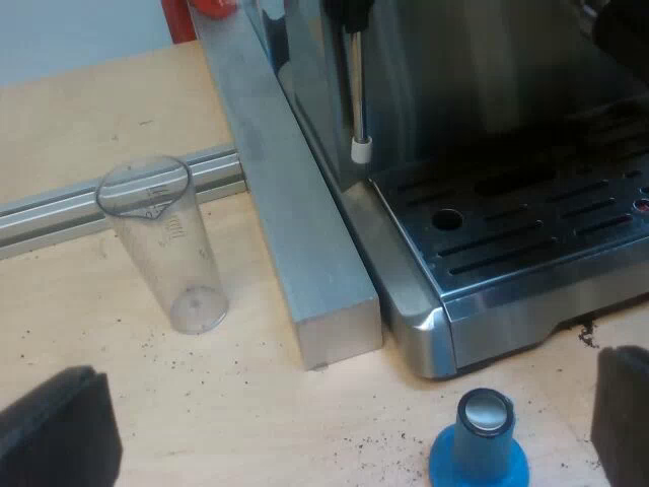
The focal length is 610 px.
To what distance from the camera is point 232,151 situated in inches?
19.41

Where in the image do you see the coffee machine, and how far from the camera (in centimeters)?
(406, 304), 34.0 centimeters

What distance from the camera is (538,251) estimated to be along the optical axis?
0.35m

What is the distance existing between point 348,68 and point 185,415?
22.5cm

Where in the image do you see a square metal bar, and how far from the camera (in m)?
(284, 203), 0.413 m

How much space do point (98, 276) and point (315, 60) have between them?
0.732 feet

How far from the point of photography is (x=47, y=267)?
468 mm

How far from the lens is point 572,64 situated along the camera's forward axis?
404 millimetres

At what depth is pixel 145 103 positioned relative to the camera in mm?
612

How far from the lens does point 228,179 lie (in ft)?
1.63

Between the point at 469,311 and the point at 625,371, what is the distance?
0.23m

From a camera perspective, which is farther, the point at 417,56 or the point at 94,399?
the point at 417,56

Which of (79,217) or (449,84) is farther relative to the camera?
(79,217)

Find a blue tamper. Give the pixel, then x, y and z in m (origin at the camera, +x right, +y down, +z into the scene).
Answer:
(479, 446), at (0.065, 0.083, 0.275)

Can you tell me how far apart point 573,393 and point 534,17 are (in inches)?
8.73

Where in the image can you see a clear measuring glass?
[162,244]

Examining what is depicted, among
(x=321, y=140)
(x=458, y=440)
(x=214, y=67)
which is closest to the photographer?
(x=458, y=440)

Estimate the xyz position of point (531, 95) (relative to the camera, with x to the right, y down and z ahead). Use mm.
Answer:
(132, -109, 412)

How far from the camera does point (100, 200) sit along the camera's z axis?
1.115 feet

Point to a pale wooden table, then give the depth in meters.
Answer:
[255, 426], 0.359 meters

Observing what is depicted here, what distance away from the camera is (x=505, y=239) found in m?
0.36

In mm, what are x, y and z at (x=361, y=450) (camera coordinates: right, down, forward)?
(16, 106, 342)
